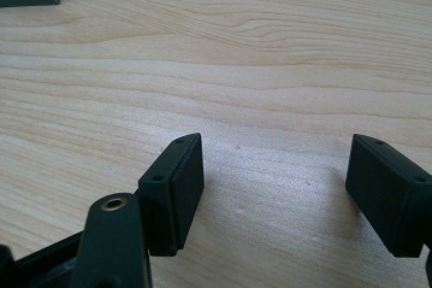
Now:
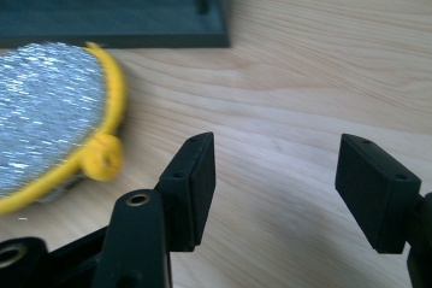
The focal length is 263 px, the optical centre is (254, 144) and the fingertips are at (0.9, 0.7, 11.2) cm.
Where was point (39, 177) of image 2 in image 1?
out of view
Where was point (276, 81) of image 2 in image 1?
[106, 32]
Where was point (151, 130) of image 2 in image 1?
out of view
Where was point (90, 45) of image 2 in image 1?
out of view
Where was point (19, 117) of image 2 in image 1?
out of view
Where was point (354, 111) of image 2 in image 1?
[187, 53]
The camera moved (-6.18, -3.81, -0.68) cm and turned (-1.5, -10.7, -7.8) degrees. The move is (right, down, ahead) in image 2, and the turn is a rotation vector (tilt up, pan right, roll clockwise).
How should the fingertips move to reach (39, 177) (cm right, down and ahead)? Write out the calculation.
Same point in image 1: out of view, so can't triangulate
Depth ≈ 12.6 cm
Right of the camera ≈ -10.5 cm
Down from the camera ≈ 1.6 cm
Offset = (right, down, depth) − fingertips = (-10.5, 1.6, 12.6) − (0.9, 0.7, 11.2) = (-11.4, 0.9, 1.4) cm
Between the fingers? no
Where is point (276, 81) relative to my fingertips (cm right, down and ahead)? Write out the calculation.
Same point in image 1: (106, 32)
Lens distortion: small
With the camera's turn undone = (106, 32) rotated by (1.5, 10.7, 7.8) degrees = (179, 18)
Disparity in x = 179 − 276 = -97 px
Pixels from centre = 179 − 254 = -75 px
Depth = (focal length × move right − pixels from centre × move ahead) / disparity = (263 × (-6.18) − (-75) × (-0.68)) / (-97) = (-1625.34 − 51) / (-97) = -1676.34 / (-97) = 17.3 cm
Right of the camera = (x − centre x) × depth / focal length = (276 − 254) × 17.3 / 263 = 1.4 cm
Down from the camera = (y − centre y) × depth / focal length = (81 − 144) × 17.3 / 263 = -4.1 cm
Offset = (right, down, depth) − fingertips = (1.4, -4.1, 17.3) − (0.9, 0.7, 11.2) = (0.5, -4.8, 6.1) cm
Between the fingers? no
